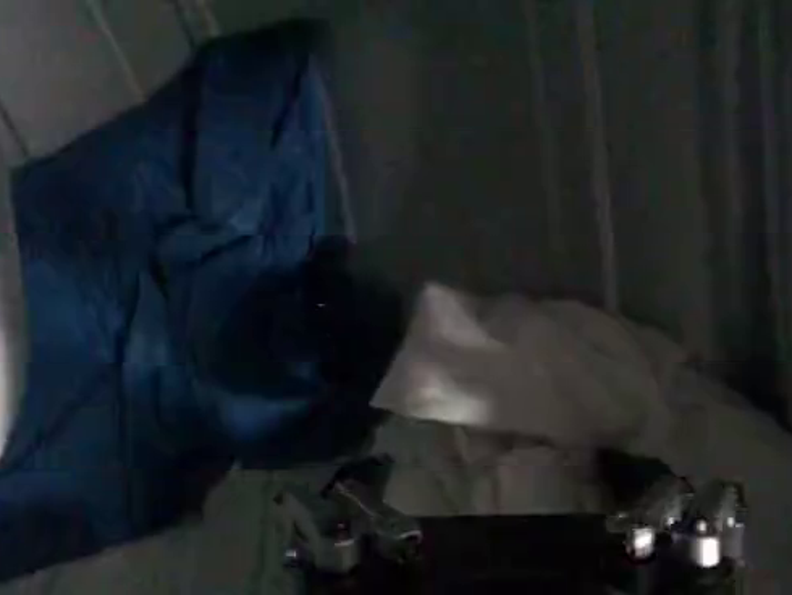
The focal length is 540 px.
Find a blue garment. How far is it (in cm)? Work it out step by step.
Pixel: (157, 325)
Endpoints: (93, 129), (203, 498)
Size in the image = √((203 - 93)² + (498 - 129)²) = 385 px
Physical size ≈ 23.7 cm
Distance from the camera = focal length × physical size / size in the image = 540 × 23.7 / 385 = 33.2 cm
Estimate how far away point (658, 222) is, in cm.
23.4
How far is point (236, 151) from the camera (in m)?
0.270
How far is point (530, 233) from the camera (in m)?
0.256
